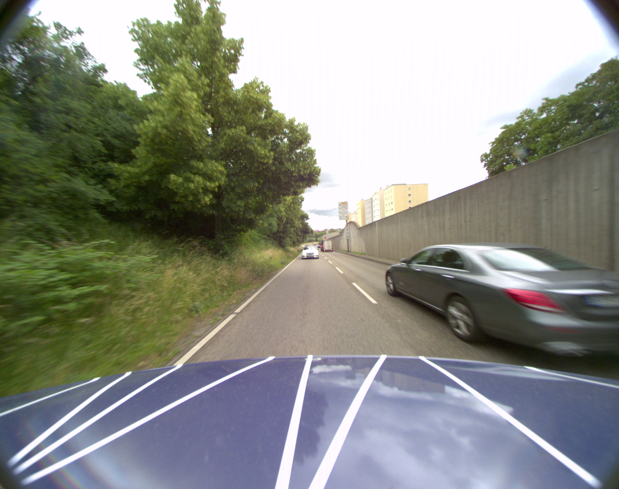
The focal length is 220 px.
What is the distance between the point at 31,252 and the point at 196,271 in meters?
3.77

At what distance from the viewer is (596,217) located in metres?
4.32

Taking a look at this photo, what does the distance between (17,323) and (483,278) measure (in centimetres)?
661

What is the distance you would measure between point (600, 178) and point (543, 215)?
4.00 feet

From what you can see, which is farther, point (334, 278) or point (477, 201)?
point (334, 278)

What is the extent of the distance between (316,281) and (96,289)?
7.29 meters

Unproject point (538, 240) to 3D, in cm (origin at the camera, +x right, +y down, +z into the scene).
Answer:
(575, -16, 549)

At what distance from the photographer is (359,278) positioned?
10208 mm

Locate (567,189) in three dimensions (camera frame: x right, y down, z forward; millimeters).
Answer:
(5645, -1259, 4785)

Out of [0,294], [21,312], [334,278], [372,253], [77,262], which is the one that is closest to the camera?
[0,294]

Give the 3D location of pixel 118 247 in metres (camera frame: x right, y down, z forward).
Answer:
(-5.92, 0.02, 6.71)

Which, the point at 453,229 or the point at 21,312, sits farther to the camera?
the point at 453,229

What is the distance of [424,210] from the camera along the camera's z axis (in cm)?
1101

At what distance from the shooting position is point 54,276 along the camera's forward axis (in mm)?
3221

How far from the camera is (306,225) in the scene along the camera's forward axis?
4772cm

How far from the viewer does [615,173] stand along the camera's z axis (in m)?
4.05

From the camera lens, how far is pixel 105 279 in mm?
3684

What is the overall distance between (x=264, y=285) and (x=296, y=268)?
6.00 metres

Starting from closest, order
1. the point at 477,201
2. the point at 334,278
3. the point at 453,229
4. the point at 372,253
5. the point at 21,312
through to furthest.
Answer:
the point at 21,312 → the point at 477,201 → the point at 453,229 → the point at 334,278 → the point at 372,253

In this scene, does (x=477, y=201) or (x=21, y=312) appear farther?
(x=477, y=201)

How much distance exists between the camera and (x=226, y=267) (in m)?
9.50

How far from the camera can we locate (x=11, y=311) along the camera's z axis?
2.60 meters

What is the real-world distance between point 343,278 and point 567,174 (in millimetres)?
7421
